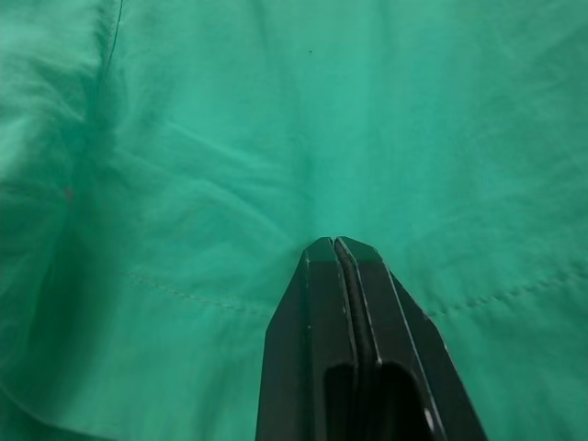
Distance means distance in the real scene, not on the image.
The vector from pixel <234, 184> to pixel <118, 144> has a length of 3.9 centimetres.
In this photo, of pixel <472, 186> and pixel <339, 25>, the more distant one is pixel <339, 25>.
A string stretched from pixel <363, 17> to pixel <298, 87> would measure 3.1 centimetres.
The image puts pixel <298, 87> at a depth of 11.6 centimetres.
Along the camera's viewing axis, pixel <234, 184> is 10.5 centimetres out.
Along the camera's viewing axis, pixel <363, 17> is 11.5 centimetres out.
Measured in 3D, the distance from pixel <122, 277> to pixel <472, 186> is 9.6 centimetres.
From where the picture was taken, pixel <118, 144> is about 11.0 centimetres away.
